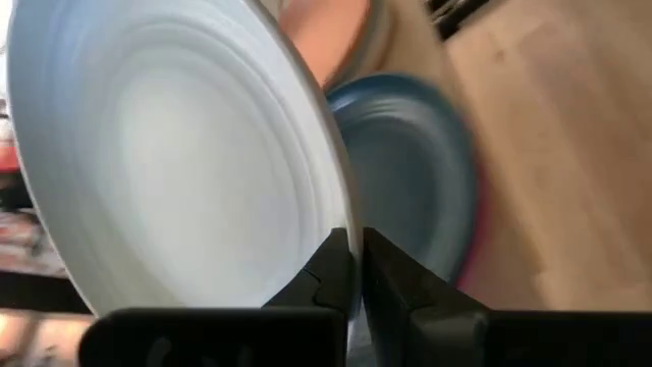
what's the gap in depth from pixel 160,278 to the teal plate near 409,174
52 millimetres
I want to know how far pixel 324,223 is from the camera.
117 millimetres
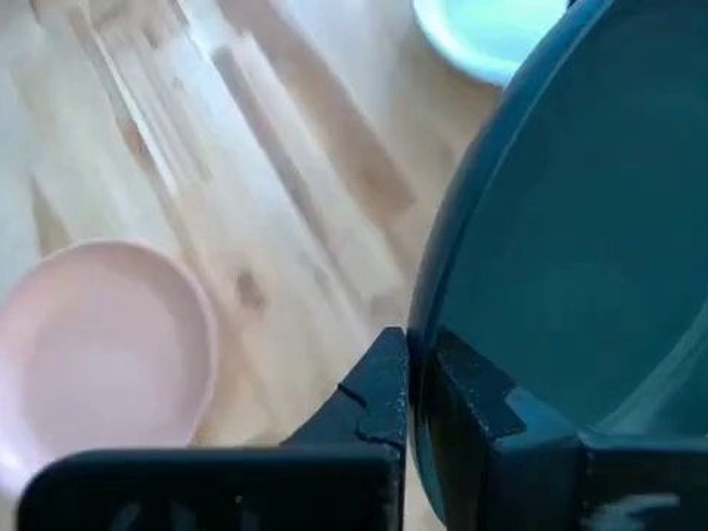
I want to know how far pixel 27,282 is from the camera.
387 millimetres
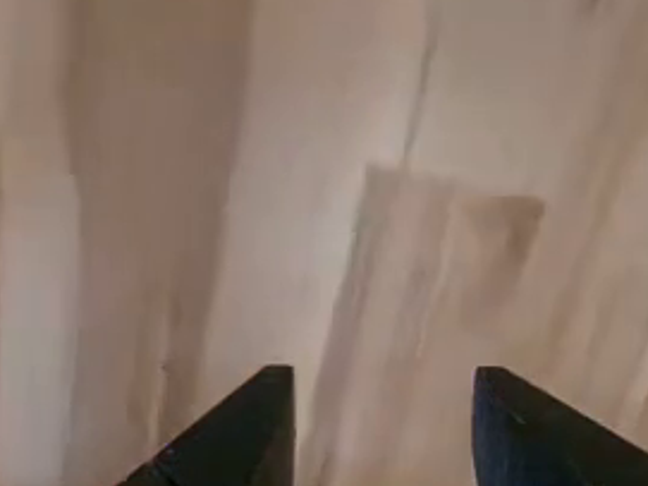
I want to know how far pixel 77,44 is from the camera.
179 millimetres
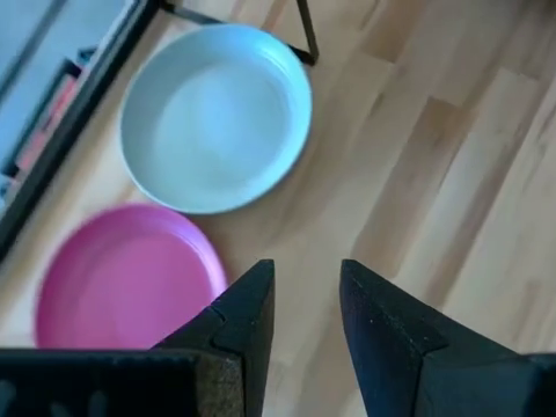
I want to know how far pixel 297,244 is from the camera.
345 millimetres
